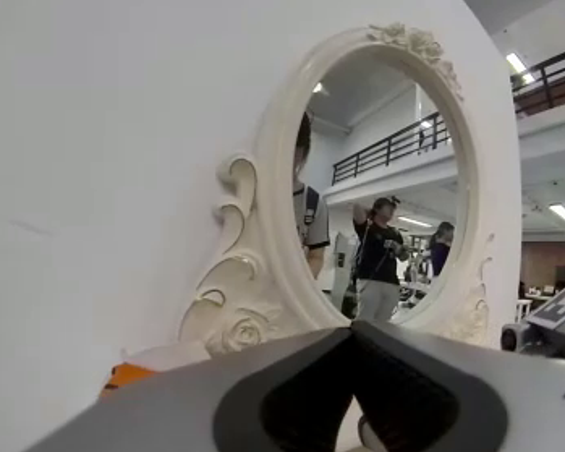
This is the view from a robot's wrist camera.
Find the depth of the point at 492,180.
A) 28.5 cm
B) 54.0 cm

B

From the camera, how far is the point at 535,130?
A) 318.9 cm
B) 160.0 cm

B

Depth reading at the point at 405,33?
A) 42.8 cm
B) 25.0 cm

A

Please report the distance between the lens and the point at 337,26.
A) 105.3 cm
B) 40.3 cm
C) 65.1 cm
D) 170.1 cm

B

